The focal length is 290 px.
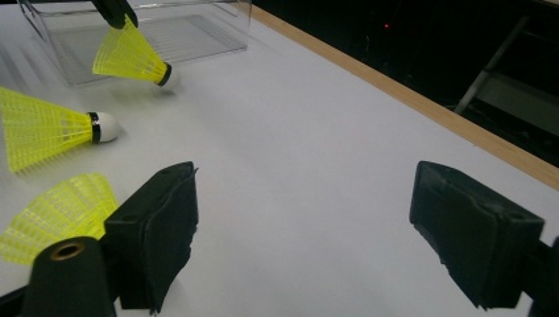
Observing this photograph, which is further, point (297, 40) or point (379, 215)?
point (297, 40)

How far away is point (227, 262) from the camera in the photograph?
0.20 meters

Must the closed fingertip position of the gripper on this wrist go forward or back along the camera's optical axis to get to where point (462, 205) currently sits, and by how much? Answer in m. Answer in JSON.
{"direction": "back", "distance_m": 0.039}

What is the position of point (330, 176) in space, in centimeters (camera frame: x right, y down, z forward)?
(5.1, 1.8, 28.3)

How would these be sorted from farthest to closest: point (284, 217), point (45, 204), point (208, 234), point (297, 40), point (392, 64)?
point (392, 64) > point (297, 40) > point (284, 217) > point (208, 234) > point (45, 204)

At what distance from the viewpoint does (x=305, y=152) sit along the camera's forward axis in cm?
30.1

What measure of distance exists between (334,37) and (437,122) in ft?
4.14

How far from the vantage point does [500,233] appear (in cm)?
6.2

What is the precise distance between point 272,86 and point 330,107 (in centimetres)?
8.3

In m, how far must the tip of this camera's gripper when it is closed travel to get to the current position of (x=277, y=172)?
0.16

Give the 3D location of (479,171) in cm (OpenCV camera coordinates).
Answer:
(23.1, 1.5, 32.8)

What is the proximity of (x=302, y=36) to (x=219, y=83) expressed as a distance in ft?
0.91

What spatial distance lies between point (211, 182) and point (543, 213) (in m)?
0.34

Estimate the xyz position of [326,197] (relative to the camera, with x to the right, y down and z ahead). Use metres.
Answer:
(0.043, 0.036, 0.262)

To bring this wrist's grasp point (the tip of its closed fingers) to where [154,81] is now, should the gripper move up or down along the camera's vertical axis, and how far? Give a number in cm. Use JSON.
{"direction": "up", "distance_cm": 8.8}

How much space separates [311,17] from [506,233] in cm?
162.9

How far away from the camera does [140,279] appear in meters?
0.06

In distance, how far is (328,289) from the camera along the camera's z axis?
0.657 feet

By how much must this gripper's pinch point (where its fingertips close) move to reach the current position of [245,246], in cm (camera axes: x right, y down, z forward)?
(-3.3, 5.9, 10.2)

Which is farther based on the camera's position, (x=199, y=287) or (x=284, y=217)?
(x=284, y=217)

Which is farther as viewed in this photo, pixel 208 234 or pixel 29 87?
pixel 29 87

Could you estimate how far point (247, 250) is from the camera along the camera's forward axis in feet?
0.69

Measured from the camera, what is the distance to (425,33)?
1435mm

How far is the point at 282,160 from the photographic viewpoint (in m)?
0.29

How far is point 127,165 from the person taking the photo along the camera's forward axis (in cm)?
25.0

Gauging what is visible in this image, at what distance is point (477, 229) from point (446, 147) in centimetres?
32.4

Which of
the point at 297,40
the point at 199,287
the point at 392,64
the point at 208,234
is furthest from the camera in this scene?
the point at 392,64
